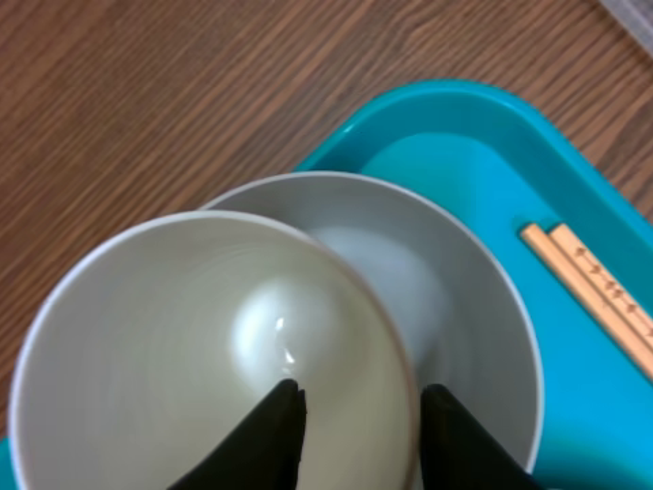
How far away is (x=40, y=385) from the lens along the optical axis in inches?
3.72

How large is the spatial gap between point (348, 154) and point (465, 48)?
64mm

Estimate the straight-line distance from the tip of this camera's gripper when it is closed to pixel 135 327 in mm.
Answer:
60

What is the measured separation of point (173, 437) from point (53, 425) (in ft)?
0.115

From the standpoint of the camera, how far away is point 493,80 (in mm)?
166

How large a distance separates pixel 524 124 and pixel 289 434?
0.125m

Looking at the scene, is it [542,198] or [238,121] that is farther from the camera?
[238,121]

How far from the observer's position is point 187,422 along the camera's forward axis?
13.0 cm

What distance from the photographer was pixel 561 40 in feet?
0.530

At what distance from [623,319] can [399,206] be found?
0.094 m

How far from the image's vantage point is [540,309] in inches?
6.13

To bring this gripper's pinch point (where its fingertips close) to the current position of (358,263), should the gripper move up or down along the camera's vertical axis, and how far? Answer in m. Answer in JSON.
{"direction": "up", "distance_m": 0.027}

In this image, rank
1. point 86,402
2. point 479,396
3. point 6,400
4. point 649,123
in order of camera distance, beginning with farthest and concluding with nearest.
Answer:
point 6,400 → point 649,123 → point 479,396 → point 86,402

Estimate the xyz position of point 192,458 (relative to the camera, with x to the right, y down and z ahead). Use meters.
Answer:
(-0.037, 0.060, 0.126)

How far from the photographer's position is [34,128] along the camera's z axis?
19.6cm

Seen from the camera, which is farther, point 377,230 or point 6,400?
point 6,400

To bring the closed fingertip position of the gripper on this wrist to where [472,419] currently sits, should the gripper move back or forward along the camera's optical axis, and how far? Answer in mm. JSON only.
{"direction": "back", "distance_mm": 22}

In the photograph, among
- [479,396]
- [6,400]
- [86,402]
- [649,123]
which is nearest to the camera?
[86,402]

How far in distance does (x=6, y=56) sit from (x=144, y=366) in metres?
0.164

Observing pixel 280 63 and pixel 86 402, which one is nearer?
pixel 86 402

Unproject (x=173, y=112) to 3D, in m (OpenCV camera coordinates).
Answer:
(-0.062, -0.054, 0.187)

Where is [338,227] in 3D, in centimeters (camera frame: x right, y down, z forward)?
(0.4, -0.6, 15.6)

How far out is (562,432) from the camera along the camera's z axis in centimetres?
15.3

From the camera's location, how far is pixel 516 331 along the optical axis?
0.378 feet

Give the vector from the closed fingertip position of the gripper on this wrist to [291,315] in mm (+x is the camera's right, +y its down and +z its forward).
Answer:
(-18, -10, 57)

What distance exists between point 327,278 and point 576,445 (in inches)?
4.33

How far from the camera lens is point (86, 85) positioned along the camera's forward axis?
0.634 feet
